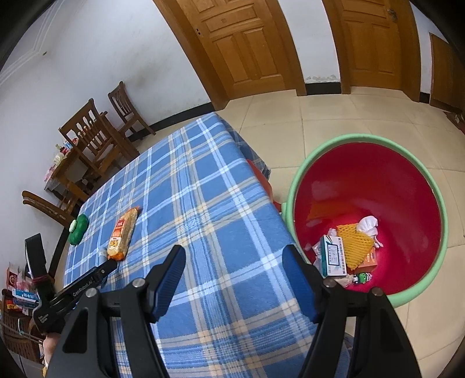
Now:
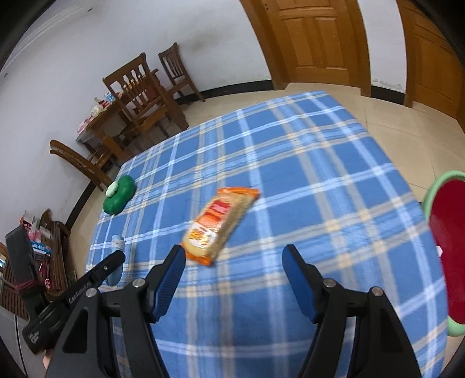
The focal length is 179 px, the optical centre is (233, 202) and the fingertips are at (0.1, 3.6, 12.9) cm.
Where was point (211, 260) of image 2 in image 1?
[123, 256]
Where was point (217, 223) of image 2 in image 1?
[120, 232]
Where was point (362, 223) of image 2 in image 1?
[199, 213]
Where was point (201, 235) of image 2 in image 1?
[114, 242]
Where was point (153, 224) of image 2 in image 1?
[97, 244]
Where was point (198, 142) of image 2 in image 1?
[123, 181]
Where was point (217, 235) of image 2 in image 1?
[121, 238]
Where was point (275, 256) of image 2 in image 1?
[148, 246]
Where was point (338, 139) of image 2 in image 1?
[202, 154]
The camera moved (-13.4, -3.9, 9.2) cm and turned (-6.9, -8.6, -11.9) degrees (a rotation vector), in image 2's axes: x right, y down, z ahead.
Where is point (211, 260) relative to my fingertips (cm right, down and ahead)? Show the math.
Same point in image 1: (123, 256)
Lens distortion: too large to triangulate
Estimated depth ≈ 17.3 cm
Right of the camera ≈ -2.2 cm
Down from the camera ≈ 5.9 cm
Offset = (right, down, depth) - fingertips = (-2.2, 5.9, 17.3) - (0.1, 3.6, 12.9) = (-2.3, 2.3, 4.4) cm
Would closing now pinch that exact spot? no
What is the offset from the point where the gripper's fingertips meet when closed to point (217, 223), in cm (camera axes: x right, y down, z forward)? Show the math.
Same point in image 1: (120, 232)
Lens distortion: too large to triangulate
Estimated depth ≈ 18.0 cm
Right of the camera = (x - centre x) · depth / focal length = (217 - 233) · 18.0 / 179 = -1.6 cm
Down from the camera = (y - centre y) · depth / focal length = (223 - 202) · 18.0 / 179 = 2.1 cm
Offset = (right, down, depth) - fingertips = (-1.6, 2.1, 18.0) - (0.1, 3.6, 12.9) = (-1.7, -1.5, 5.1) cm
Would closing now pinch that exact spot? no
